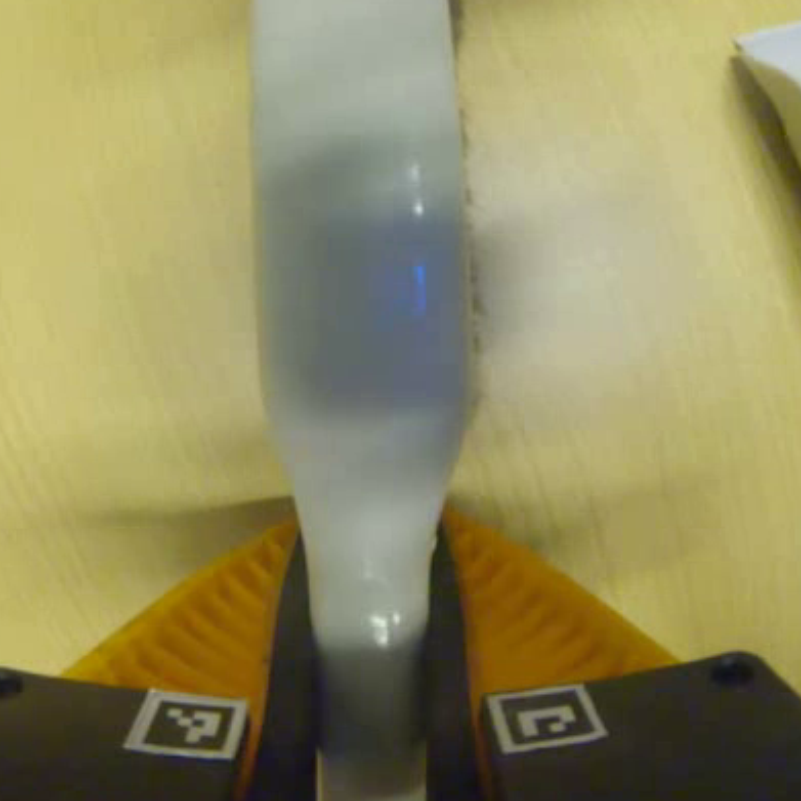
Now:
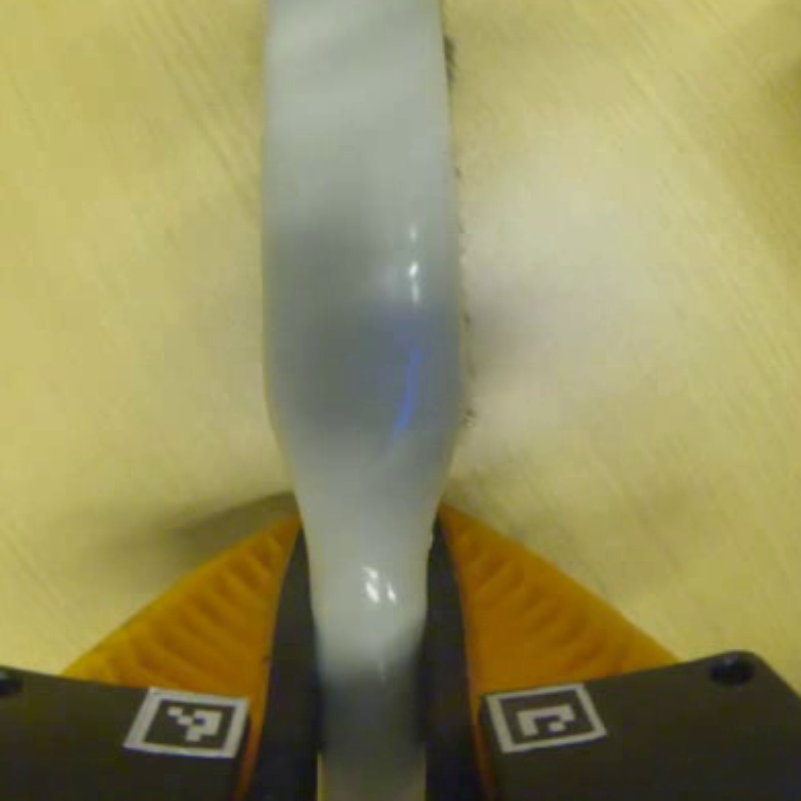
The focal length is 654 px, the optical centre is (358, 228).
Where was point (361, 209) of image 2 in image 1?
moved
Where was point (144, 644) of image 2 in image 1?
on the gripper
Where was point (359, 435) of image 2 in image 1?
moved
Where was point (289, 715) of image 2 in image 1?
on the gripper
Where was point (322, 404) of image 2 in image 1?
moved
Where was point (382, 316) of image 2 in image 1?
moved
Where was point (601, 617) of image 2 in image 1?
on the gripper
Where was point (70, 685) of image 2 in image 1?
on the gripper
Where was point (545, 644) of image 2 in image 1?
on the gripper
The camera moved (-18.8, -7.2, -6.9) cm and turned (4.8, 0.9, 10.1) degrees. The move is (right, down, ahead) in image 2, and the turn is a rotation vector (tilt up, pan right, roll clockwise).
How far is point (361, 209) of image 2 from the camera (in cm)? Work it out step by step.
Same point in image 1: it moved, so can't triangulate
Depth by eye ~ 10.3 cm
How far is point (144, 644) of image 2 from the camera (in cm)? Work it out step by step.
Same point in image 1: it moves with the camera, so can't triangulate
Depth by eye ~ 8.2 cm
